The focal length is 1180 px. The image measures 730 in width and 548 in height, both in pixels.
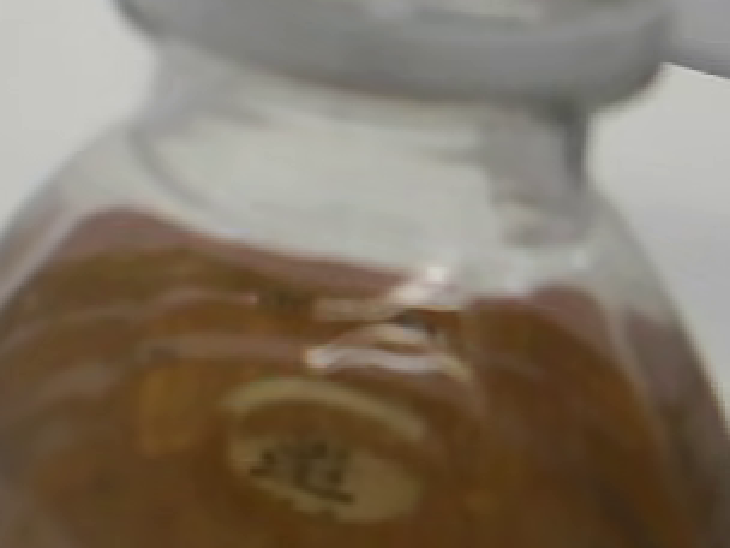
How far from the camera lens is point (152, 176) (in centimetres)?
41.8

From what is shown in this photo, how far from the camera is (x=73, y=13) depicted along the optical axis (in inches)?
21.40

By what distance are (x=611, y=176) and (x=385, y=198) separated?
107 mm

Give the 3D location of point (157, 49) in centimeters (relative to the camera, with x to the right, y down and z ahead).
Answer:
(-9.3, -10.1, 52.1)

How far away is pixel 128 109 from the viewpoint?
0.47 m

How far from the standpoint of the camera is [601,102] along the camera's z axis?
1.834 ft

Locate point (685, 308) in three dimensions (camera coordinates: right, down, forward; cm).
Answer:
(10.8, 1.1, 42.0)

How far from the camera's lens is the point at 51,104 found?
0.46 m

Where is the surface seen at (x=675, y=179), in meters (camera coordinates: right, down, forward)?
(0.128, -0.040, 0.506)

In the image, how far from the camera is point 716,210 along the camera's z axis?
48.9 centimetres

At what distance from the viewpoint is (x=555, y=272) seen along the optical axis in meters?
0.42

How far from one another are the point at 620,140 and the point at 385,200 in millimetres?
139

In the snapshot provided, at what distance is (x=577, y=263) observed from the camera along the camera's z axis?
0.43m

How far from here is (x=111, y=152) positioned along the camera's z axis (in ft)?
1.42

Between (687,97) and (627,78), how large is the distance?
2.9 centimetres
